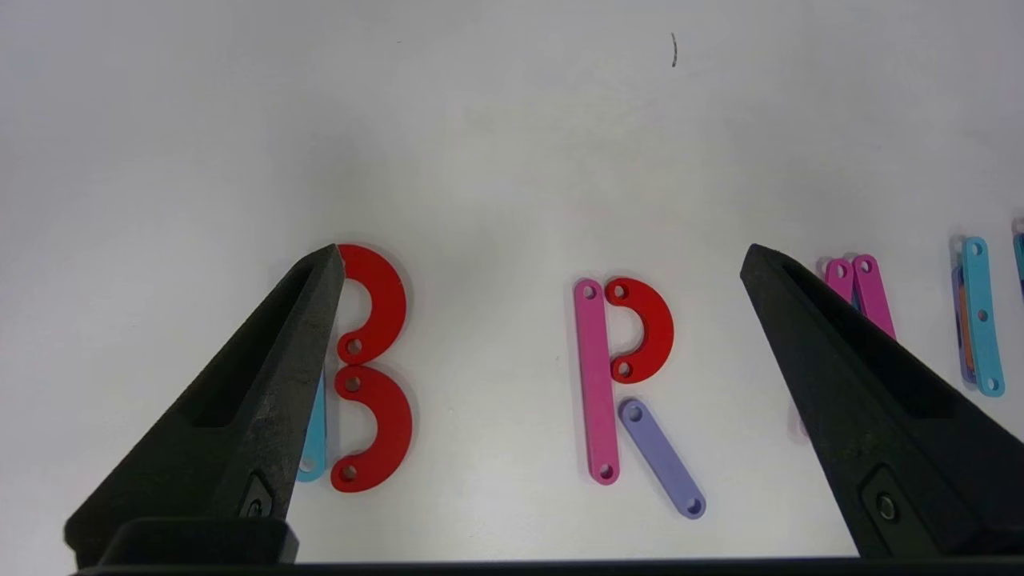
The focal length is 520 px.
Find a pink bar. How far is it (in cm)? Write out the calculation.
Pixel: (588, 294)
Opposite edges: (587, 278), (605, 484)
Apparent span = √((605 − 587)² + (484 − 278)²) = 207 px
Physical span ≈ 13.2 cm
Depth = focal length × physical span / apparent span = 520 × 13.2 / 207 = 33.2 cm
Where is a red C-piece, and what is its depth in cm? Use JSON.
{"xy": [627, 293], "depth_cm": 34.5}
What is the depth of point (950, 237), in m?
0.399
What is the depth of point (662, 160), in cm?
36.4
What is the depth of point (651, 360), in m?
0.339
